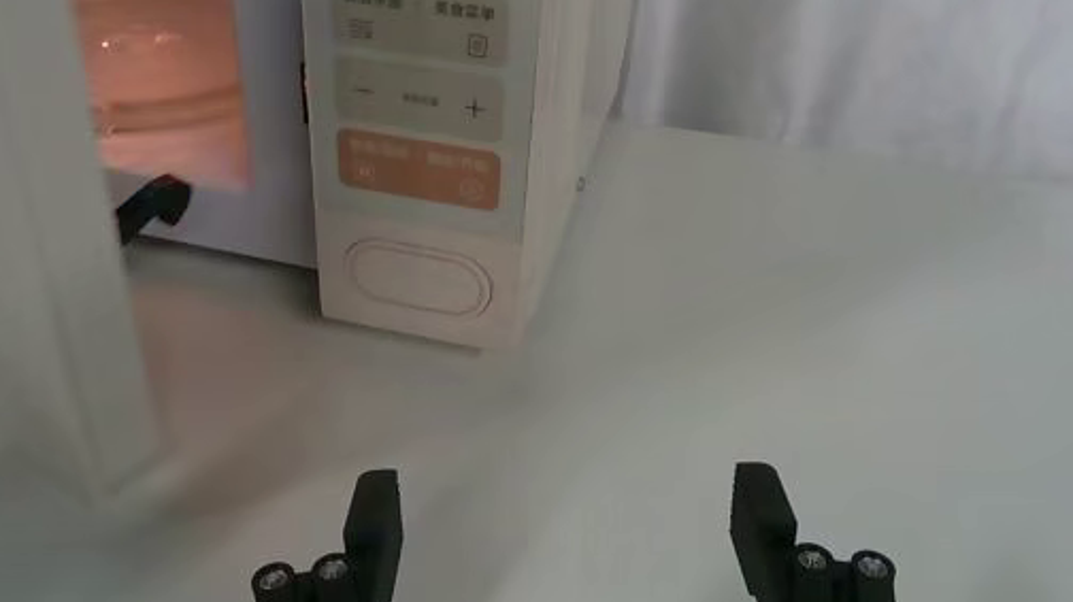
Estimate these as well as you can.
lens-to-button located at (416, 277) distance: 0.315 meters
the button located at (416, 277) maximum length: 0.056 meters
